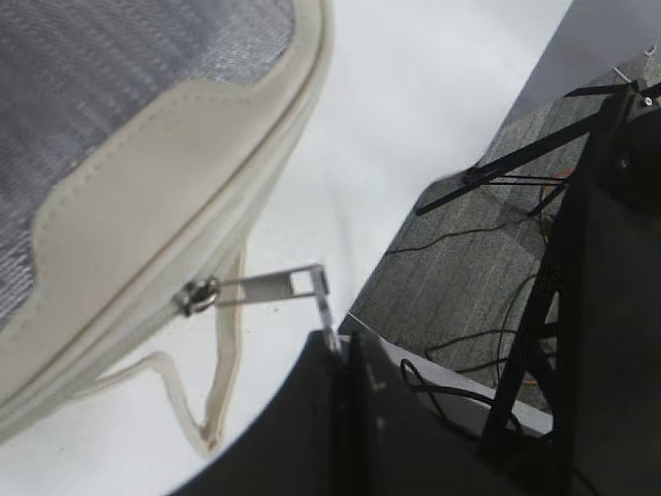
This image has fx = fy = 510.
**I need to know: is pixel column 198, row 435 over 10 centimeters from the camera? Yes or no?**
yes

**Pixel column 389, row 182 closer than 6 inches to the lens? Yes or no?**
no

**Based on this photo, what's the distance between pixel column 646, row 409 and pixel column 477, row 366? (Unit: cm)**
about 90.2 centimeters

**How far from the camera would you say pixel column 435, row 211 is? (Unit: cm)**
about 124.5 centimeters

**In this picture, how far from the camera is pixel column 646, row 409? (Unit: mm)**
about 341 millimeters

